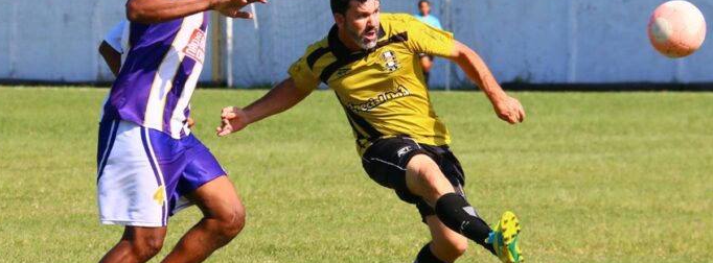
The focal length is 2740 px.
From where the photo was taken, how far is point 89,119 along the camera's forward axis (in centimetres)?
4003

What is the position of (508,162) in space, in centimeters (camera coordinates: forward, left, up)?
(3040, -169, -34)

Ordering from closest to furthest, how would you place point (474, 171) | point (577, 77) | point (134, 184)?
1. point (134, 184)
2. point (474, 171)
3. point (577, 77)

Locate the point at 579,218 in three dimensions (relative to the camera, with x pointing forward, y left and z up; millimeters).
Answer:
(21850, -1779, -696)

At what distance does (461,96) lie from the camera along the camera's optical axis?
48.7m

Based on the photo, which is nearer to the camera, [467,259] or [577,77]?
[467,259]

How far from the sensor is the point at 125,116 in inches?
463

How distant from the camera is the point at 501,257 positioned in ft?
39.4

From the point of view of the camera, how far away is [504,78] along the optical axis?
60.3 metres

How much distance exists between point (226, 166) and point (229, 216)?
1691cm

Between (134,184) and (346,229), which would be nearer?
(134,184)

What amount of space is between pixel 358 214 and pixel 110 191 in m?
10.3

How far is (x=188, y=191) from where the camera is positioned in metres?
12.2

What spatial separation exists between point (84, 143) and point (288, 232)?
14169 mm

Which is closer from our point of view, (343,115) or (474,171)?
(474,171)

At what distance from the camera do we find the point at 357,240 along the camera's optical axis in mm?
19076

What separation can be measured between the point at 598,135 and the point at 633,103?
850cm

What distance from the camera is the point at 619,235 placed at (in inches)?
792

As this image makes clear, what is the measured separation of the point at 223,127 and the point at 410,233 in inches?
245

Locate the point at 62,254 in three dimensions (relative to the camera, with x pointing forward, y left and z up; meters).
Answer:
(17.57, 1.89, -0.79)

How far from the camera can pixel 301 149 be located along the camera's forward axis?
32626 millimetres

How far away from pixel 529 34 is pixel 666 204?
117ft

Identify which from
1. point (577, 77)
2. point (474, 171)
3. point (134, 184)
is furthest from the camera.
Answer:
point (577, 77)
